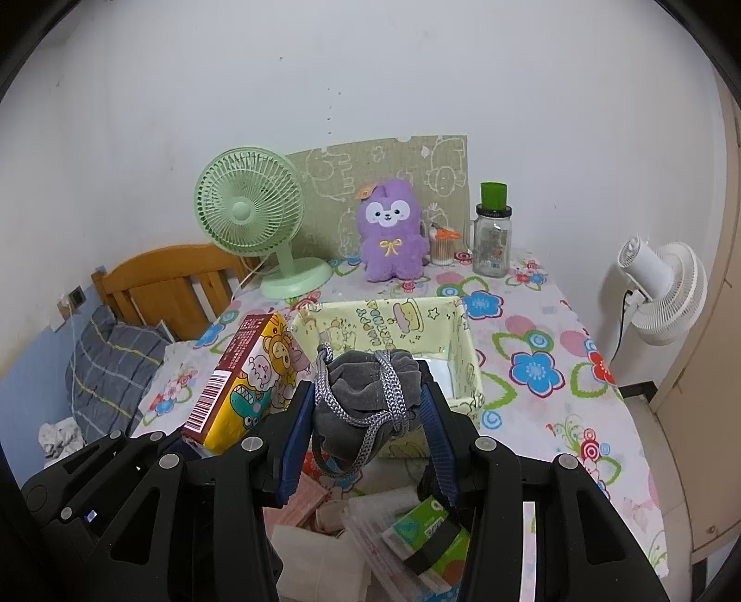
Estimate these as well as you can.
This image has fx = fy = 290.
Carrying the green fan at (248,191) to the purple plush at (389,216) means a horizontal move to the right in the frame.
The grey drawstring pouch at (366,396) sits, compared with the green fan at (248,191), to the right in the photo.
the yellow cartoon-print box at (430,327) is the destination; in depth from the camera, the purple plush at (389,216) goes closer
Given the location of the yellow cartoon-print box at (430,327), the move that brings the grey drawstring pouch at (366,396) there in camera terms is 7.6 cm right, 2.0 cm up and 22.5 cm forward.
